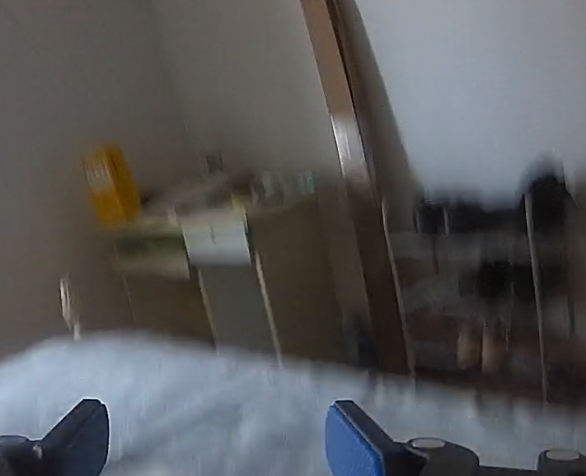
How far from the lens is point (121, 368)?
117.6cm

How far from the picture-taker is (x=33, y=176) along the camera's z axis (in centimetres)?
213.3

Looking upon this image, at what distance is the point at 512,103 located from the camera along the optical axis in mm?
1542

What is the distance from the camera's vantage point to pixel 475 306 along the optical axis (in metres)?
1.572

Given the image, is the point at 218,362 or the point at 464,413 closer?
the point at 464,413

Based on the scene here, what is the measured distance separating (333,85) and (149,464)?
4.553 ft

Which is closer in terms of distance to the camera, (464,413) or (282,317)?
(464,413)

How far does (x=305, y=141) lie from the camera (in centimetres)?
208.7

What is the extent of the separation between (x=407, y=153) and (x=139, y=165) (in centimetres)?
111.8

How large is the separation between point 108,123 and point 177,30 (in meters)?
0.479

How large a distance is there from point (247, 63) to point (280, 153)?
0.356 m

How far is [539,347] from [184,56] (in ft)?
5.714

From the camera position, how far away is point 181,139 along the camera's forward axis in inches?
99.85

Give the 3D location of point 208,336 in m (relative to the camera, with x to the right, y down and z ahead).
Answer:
(-0.278, 0.326, 2.015)

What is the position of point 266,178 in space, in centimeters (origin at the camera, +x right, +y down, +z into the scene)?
(-8.9, -20.6, 211.6)

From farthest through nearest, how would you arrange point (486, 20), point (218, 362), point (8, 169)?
point (8, 169), point (486, 20), point (218, 362)

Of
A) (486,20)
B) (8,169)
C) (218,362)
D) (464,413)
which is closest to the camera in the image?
(464,413)

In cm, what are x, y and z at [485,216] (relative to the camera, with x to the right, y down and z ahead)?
(49.1, -6.1, 151.4)

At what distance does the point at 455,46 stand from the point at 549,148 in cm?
37.6

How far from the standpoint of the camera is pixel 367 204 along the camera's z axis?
1.863m

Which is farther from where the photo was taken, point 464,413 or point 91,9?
point 91,9

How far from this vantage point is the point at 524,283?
1.463 meters

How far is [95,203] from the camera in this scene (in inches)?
85.50
